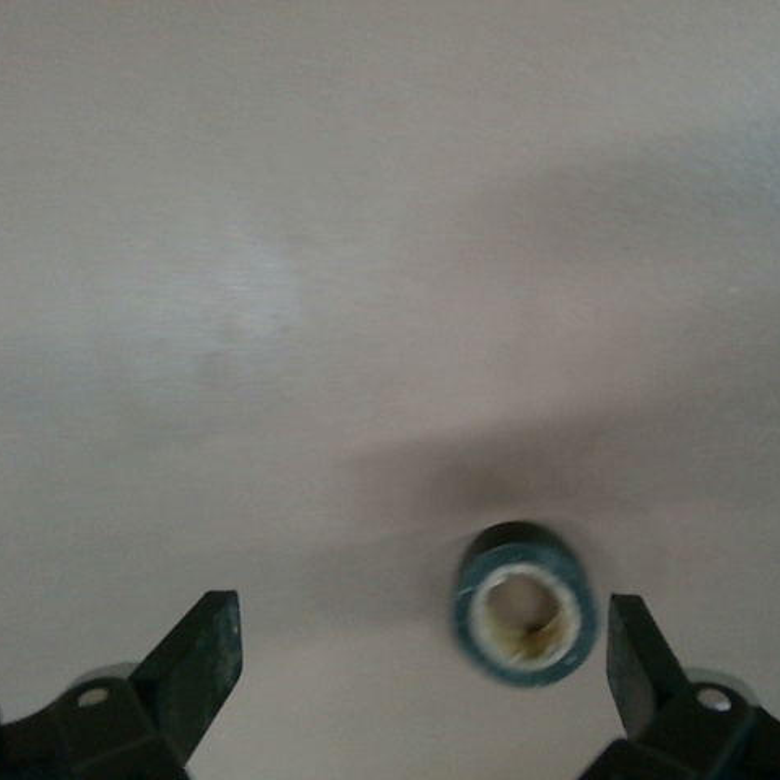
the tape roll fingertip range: 7.0 centimetres.
